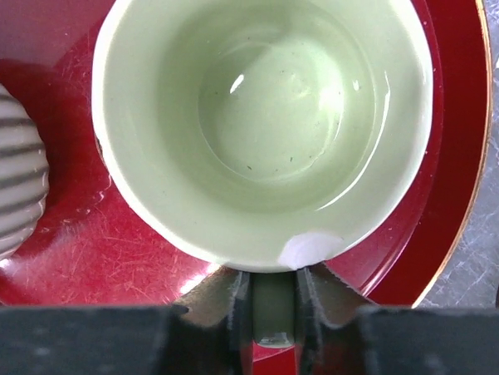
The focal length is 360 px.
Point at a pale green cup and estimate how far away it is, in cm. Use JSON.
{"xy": [261, 96], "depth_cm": 15.0}
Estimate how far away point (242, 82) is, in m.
0.148
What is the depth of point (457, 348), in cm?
3.2
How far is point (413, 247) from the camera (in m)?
0.187
